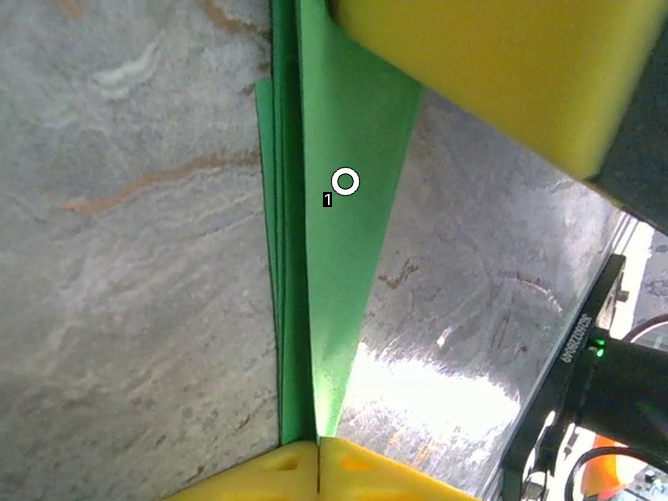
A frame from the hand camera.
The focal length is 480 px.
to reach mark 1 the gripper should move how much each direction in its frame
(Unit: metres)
0.005 m right / 0.054 m up / 0.012 m forward
